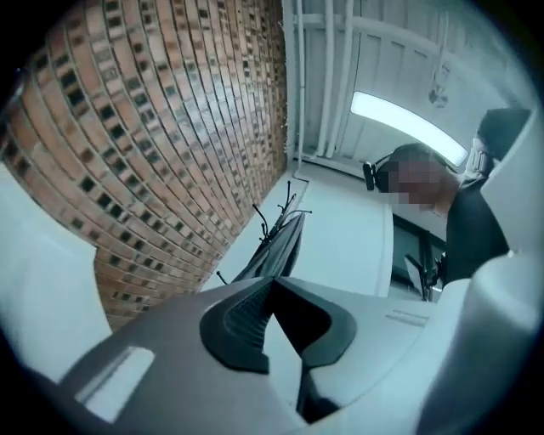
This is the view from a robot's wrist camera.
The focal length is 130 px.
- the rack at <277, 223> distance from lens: 764 mm
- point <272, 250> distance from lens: 505 mm
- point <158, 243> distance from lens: 487 mm
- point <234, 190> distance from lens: 878 mm
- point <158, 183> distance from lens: 411 mm
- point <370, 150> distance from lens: 1289 mm
